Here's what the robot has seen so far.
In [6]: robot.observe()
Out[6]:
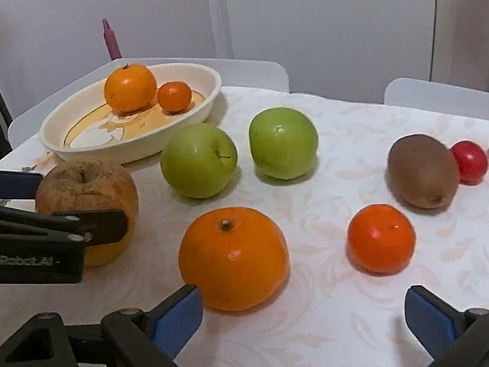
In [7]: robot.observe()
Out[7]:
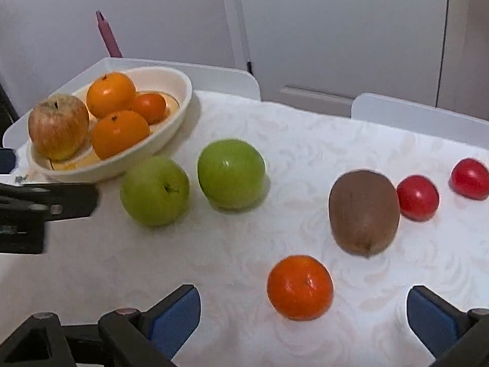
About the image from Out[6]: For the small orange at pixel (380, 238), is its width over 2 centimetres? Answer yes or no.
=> Yes
